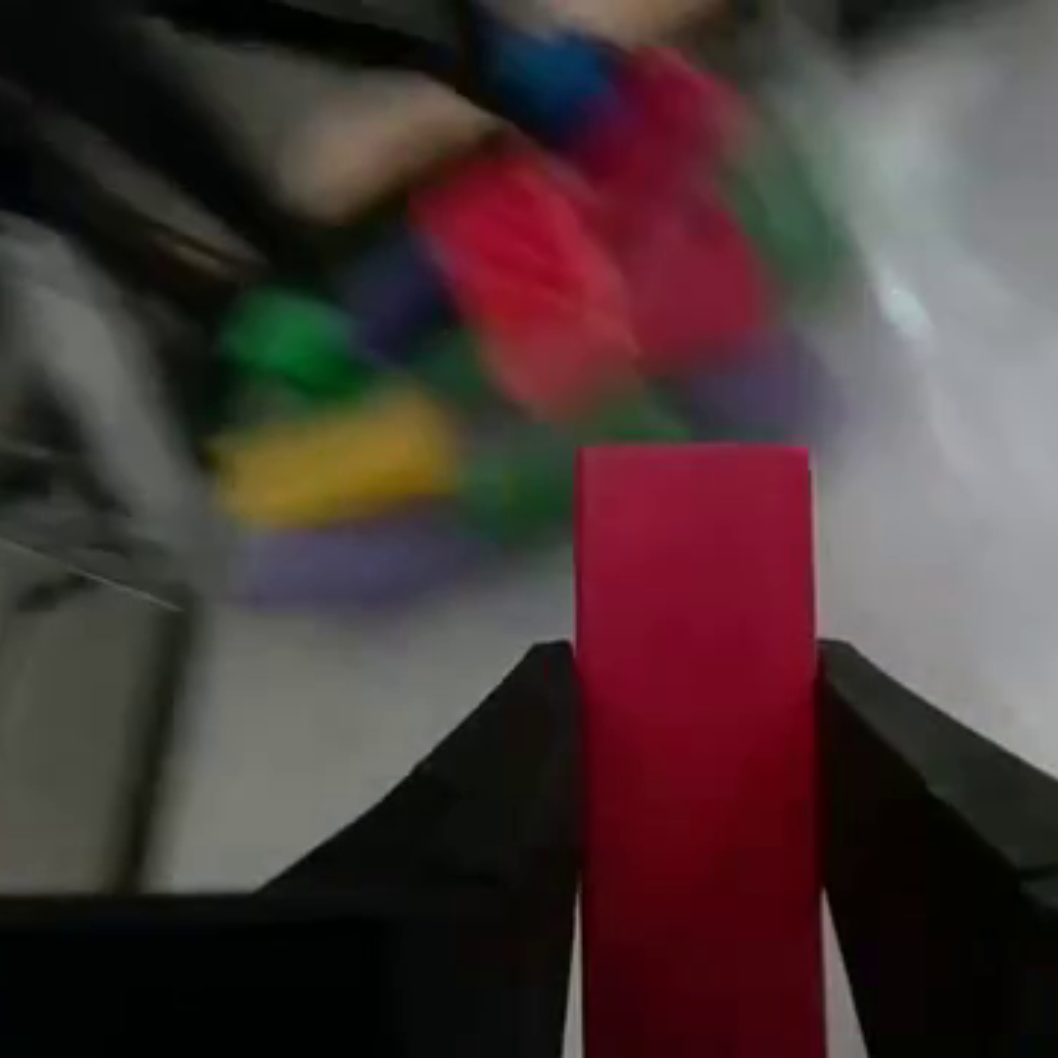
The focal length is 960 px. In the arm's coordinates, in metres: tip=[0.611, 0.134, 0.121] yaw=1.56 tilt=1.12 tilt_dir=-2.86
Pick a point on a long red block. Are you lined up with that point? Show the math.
Long red block: pixel (700, 739)
Spot straight below the gripper: (689, 689)
Error right in the image: about 0.004 m
Error up in the image: about -0.011 m
Image right, in the arm's axes = (cos(yaw), sin(yaw)) = (cos(1.56), sin(1.56)) = (0.011, 1.000)
Image up, in the arm's axes = (-sin(yaw), cos(yaw)) = (-1.000, 0.011)
Move = error right * image right + error up * image up = 0.004 * (0.011, 1.000) + (-0.011) * (-1.000, 0.011) = (0.011, 0.004) m
Goal = tip + move = (0.611, 0.134) + (0.011, 0.004) = (0.622, 0.138) m
Distance to move = sqrt(0.011^2 + 0.004^2) = 0.012 m
Lined up (within 0.02 m)? 0.012 < 0.02, so yes
